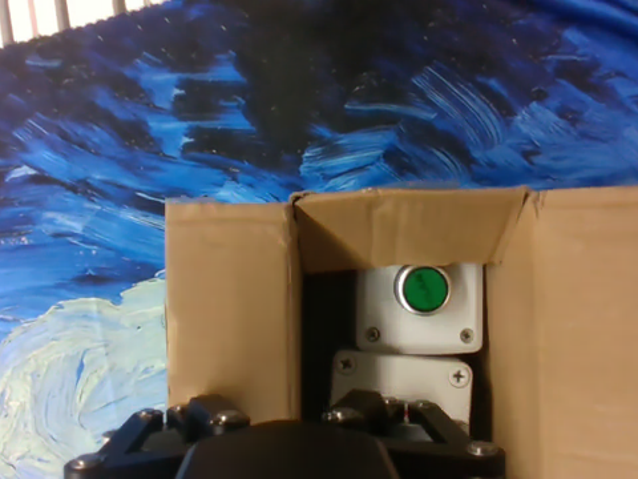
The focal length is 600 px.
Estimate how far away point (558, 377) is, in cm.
26.4
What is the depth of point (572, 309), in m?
0.264
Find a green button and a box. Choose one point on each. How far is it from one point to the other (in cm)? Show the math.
Green button: pixel (427, 285), depth ≈ 32.6 cm
Box: pixel (577, 248), depth ≈ 26.5 cm
Offset across the image ≈ 5.7 cm
Depth offset = 32.6 - 26.5 = 6.1 cm
Distance = √(offset across the image² + depth offset²) = √(5.7² + 6.1²) = 8.3 cm
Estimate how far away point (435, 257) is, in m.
0.316
